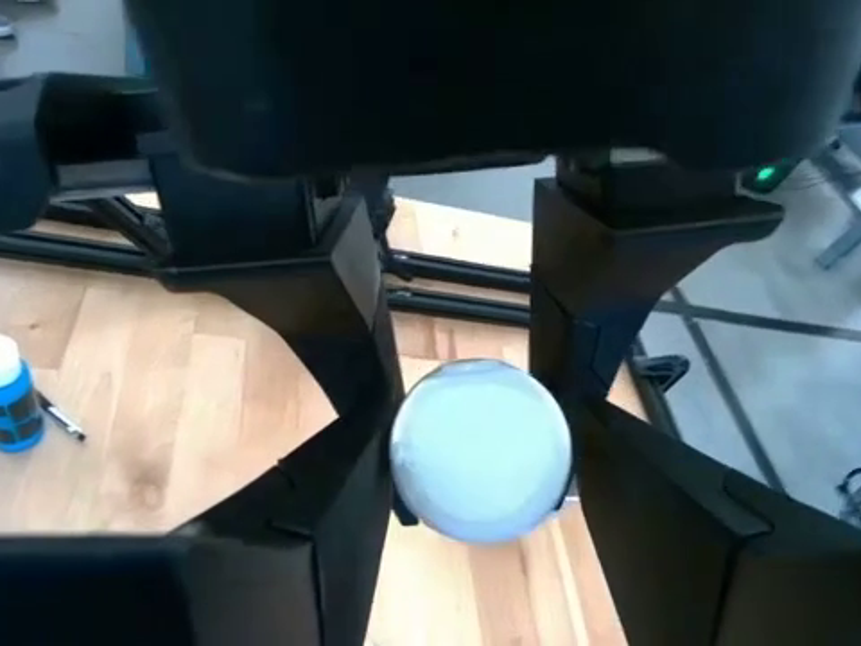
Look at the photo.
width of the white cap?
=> 2.7 centimeters
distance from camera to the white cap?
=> 8.7 centimeters
